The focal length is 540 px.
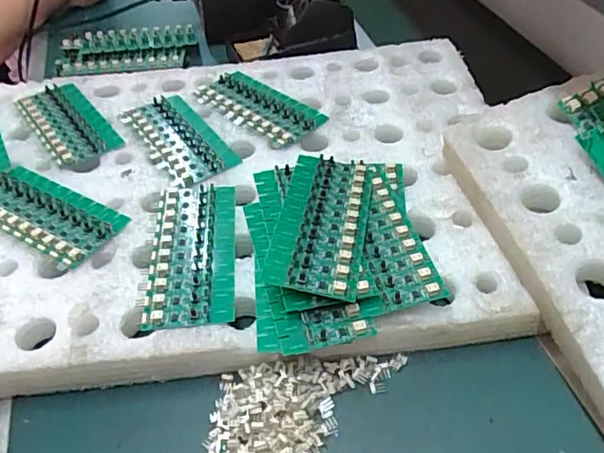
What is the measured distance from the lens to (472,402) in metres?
0.36

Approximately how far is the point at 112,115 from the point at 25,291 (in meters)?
0.22

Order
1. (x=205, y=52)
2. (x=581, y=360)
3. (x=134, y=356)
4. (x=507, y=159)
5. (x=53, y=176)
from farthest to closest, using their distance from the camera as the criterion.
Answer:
1. (x=205, y=52)
2. (x=53, y=176)
3. (x=507, y=159)
4. (x=134, y=356)
5. (x=581, y=360)

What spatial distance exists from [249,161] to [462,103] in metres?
0.22

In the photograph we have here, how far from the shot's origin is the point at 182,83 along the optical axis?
0.59 m

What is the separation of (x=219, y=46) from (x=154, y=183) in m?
0.30

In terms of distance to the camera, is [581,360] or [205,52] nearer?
[581,360]

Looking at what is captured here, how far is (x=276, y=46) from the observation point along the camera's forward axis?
675 millimetres

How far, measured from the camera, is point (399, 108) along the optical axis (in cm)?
53.3

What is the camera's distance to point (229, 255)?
1.376 ft

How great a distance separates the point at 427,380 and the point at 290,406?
0.319ft

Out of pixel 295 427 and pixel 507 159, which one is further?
pixel 507 159

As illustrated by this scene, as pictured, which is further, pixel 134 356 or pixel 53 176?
pixel 53 176

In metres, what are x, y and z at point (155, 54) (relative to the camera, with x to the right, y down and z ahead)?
(-0.175, -0.206, 0.658)

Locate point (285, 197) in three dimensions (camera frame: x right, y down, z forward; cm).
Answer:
(-1.2, -2.2, 41.6)

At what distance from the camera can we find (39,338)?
14.83 inches

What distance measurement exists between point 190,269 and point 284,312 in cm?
8.6

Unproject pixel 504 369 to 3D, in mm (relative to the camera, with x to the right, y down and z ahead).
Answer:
(140, 98, 370)

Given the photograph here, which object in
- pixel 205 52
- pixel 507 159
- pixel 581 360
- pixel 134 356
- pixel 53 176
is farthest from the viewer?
pixel 205 52

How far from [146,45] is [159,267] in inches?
15.57

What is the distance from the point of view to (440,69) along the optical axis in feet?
1.90

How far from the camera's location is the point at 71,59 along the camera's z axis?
2.207 feet

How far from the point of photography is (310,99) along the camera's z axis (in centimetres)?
55.7
